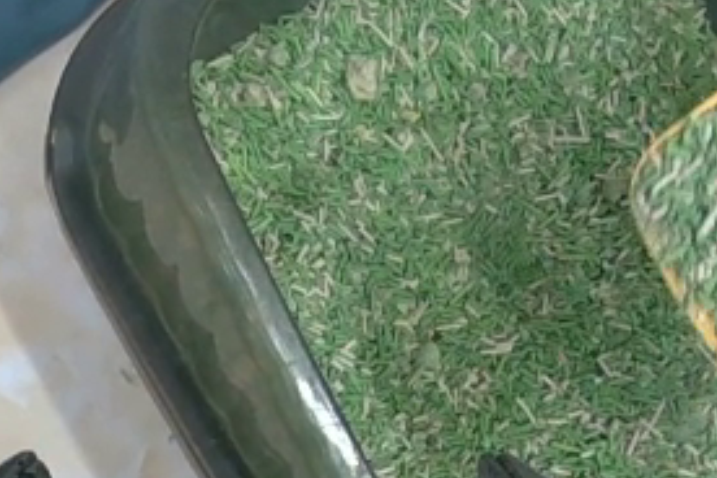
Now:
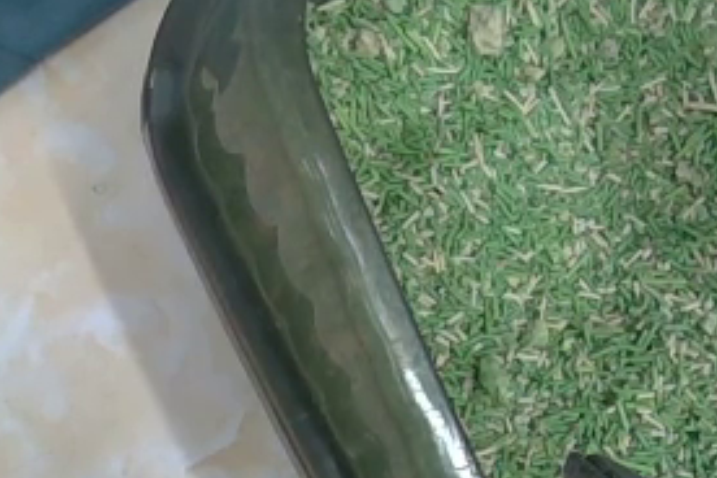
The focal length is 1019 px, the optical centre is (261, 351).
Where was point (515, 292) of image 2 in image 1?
[405, 318]
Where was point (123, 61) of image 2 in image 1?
[11, 124]
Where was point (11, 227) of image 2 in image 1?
out of view
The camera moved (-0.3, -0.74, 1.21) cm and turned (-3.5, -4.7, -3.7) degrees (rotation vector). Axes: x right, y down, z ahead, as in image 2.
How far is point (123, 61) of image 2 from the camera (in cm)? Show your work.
In image 1: (11, 124)
Lens distortion: small
With the camera's turn undone = (11, 124) rotated by (3.5, 4.7, 3.7) degrees = (112, 49)
Disparity in y = 49 - 61 = -12 px
Pixels from centre = 49 - 351 = -302 px
Depth = (focal length · move down - pixels from centre · move ahead) / disparity = (1019 · (-0.74) - (-302) · 1.21) / (-12) = (-754.06 - (-365.42)) / (-12) = -388.64 / (-12) = 32.4 cm
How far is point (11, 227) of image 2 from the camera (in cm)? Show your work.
In image 1: out of view, so can't triangulate
Estimated depth ≈ 31.7 cm
